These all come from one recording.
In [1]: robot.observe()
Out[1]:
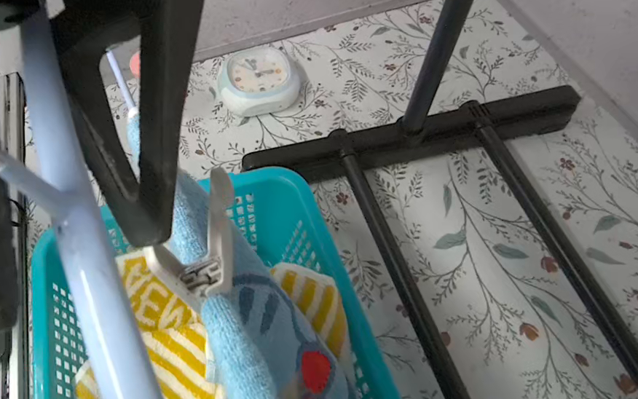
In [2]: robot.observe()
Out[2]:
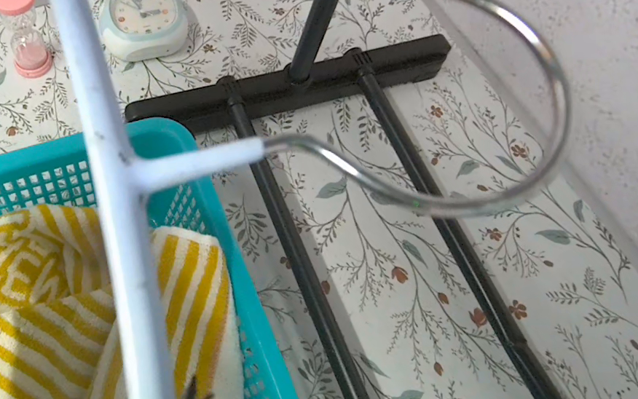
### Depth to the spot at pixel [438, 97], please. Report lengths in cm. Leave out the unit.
64.5

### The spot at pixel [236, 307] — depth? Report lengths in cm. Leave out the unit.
36.7

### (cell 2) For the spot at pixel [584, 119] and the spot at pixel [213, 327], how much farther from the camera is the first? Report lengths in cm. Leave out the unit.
29.2

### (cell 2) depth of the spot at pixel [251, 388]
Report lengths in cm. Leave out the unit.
36.8

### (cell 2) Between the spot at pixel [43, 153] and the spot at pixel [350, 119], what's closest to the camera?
spot at pixel [43, 153]

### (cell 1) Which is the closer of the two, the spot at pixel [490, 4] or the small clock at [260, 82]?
small clock at [260, 82]

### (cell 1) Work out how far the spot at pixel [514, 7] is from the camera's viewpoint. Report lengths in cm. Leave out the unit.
80.8

